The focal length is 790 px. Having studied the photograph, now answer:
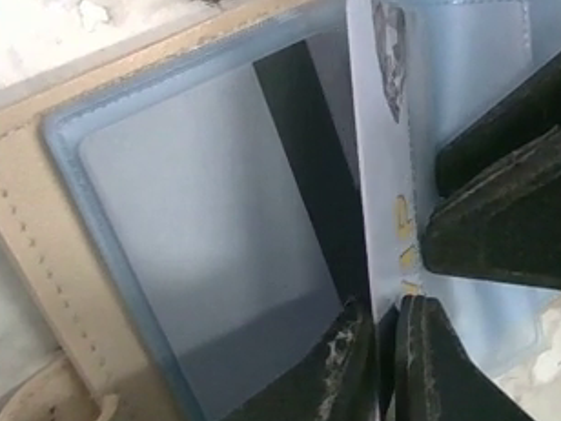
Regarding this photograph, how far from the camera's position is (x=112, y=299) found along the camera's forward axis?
0.475ft

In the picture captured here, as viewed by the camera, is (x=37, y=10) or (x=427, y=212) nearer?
(x=37, y=10)

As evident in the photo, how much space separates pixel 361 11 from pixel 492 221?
0.160ft

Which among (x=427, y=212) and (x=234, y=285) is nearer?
(x=234, y=285)

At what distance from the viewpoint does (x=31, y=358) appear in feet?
0.460

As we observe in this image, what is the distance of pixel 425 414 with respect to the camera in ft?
0.283

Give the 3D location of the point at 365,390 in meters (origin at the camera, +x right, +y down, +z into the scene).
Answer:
(0.010, 0.022, 0.096)

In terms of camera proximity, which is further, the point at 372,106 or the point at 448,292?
the point at 448,292

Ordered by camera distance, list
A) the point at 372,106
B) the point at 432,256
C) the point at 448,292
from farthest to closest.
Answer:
the point at 448,292, the point at 432,256, the point at 372,106

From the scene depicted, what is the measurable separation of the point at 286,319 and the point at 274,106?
42 millimetres

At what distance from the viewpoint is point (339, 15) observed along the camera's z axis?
6.48 inches

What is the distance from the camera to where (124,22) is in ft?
0.471

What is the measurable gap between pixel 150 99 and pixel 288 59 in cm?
3.0

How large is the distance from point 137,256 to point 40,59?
36 millimetres

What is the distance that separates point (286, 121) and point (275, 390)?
7.2cm

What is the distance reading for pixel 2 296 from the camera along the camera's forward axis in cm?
13.7

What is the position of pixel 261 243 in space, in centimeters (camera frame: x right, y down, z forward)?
(-0.3, 0.6, 15.6)

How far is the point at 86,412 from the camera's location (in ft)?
0.476

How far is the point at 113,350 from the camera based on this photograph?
14.6 centimetres

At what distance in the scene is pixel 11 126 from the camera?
13.5 cm

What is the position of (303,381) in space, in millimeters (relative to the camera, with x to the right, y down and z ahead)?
(3, 21, 100)

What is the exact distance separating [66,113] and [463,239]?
7.6 centimetres

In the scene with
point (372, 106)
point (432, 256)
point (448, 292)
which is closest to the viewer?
point (372, 106)
